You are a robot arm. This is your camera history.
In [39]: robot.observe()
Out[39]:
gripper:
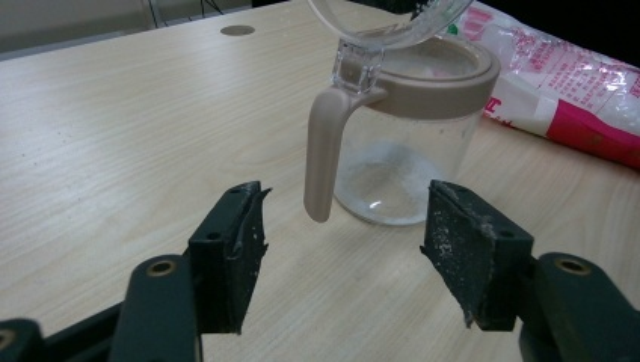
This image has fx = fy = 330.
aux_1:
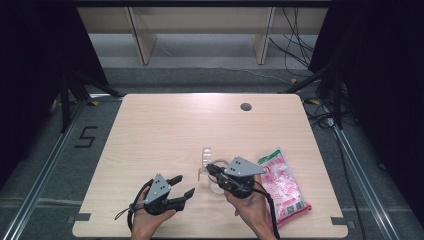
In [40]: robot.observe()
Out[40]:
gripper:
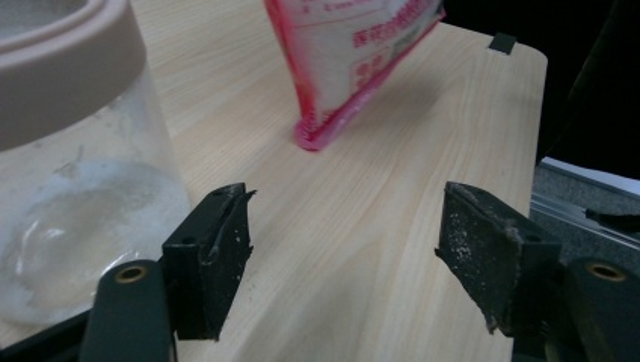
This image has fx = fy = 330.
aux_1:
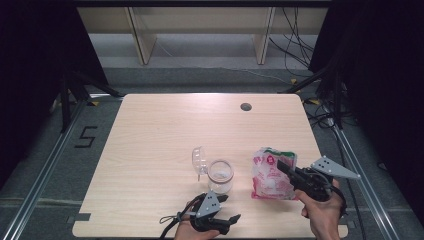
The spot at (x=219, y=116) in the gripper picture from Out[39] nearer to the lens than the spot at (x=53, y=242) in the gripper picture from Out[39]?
No.
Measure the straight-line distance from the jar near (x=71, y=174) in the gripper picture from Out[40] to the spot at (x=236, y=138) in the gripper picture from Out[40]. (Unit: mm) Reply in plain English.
Going straight from the jar near (x=71, y=174) in the gripper picture from Out[40] to the spot at (x=236, y=138) in the gripper picture from Out[40] covers 113mm.
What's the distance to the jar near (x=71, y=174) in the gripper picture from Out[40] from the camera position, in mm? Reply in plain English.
The camera is separated from the jar near (x=71, y=174) in the gripper picture from Out[40] by 78mm.
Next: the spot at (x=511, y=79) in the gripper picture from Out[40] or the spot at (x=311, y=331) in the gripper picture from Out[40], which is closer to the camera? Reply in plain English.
Out of the spot at (x=511, y=79) in the gripper picture from Out[40] and the spot at (x=311, y=331) in the gripper picture from Out[40], closest to the camera is the spot at (x=311, y=331) in the gripper picture from Out[40].
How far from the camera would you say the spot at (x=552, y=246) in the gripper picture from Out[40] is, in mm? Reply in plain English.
The spot at (x=552, y=246) in the gripper picture from Out[40] lies at roughly 65mm from the camera.
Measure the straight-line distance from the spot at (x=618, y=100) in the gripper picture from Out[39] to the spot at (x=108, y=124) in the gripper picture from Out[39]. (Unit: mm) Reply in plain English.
The direct distance between the spot at (x=618, y=100) in the gripper picture from Out[39] and the spot at (x=108, y=124) in the gripper picture from Out[39] works out to 392mm.
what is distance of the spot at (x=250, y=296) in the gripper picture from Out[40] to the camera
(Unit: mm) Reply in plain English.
Looking through the camera, the spot at (x=250, y=296) in the gripper picture from Out[40] is about 126mm away.
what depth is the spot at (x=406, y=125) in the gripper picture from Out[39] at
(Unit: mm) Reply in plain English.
Judging by eye, the spot at (x=406, y=125) in the gripper picture from Out[39] is 150mm from the camera.
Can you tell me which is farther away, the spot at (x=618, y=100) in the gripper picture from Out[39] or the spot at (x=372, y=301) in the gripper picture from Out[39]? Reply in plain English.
When the spot at (x=618, y=100) in the gripper picture from Out[39] and the spot at (x=372, y=301) in the gripper picture from Out[39] are compared by camera distance, the farther is the spot at (x=618, y=100) in the gripper picture from Out[39].
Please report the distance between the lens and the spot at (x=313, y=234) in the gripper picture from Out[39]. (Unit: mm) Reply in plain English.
The camera sees the spot at (x=313, y=234) in the gripper picture from Out[39] at a depth of 191mm.
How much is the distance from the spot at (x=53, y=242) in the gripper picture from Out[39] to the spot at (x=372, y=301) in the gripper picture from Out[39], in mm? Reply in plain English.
The vector from the spot at (x=53, y=242) in the gripper picture from Out[39] to the spot at (x=372, y=301) in the gripper picture from Out[39] has a length of 176mm.
